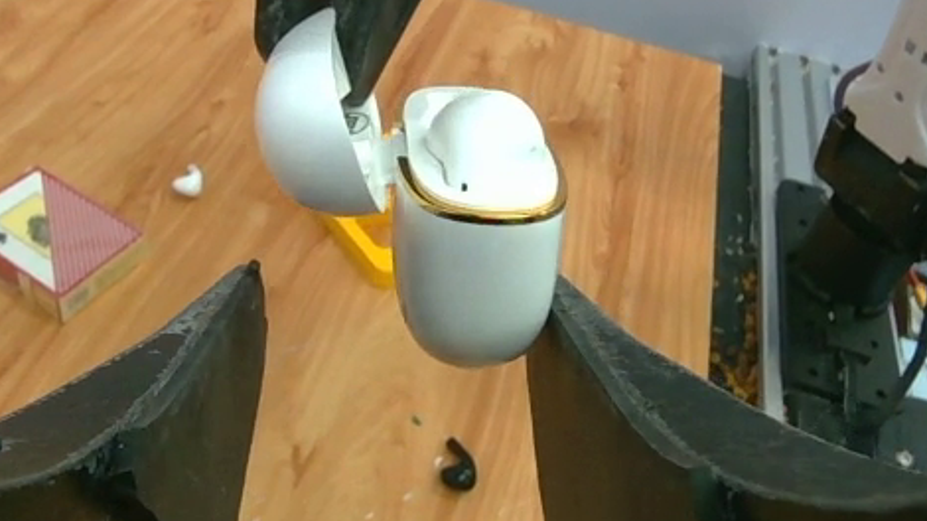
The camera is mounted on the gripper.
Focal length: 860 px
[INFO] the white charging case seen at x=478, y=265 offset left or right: 1.1 centimeters right.
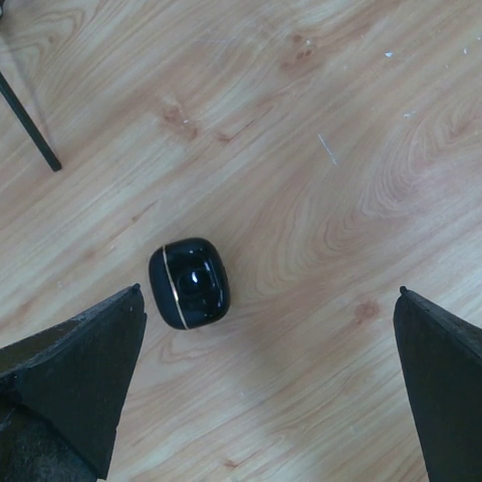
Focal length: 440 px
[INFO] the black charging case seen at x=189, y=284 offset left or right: 4.8 centimeters left.
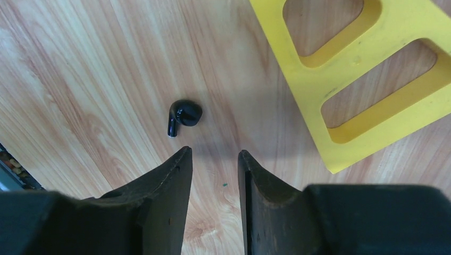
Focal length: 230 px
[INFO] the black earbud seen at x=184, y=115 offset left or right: 1.7 centimeters left.
